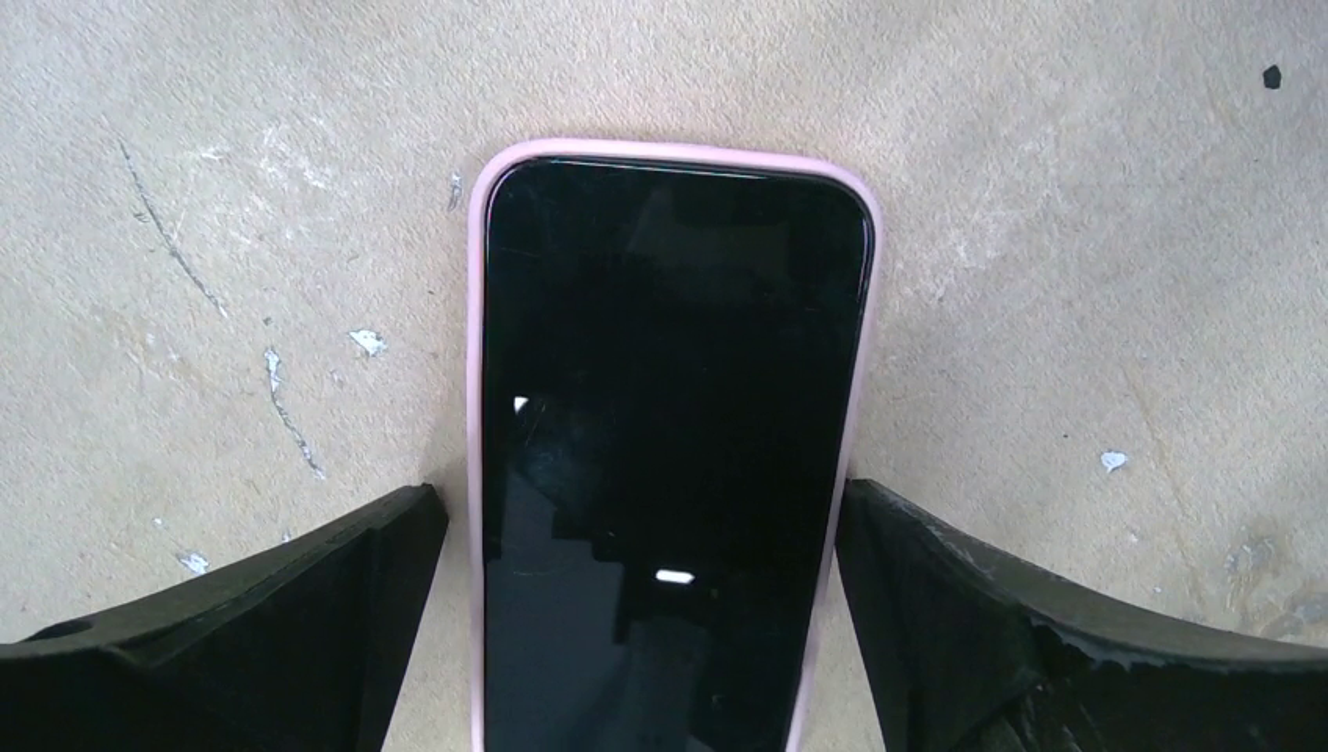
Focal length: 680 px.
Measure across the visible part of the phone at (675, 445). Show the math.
Physical size ≈ 7.5 cm
Endpoints: (470, 445), (848, 445)
Size in the image = 848 - 470 = 378 px
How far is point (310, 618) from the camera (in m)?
0.094
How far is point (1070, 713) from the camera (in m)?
0.064
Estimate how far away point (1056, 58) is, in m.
0.124
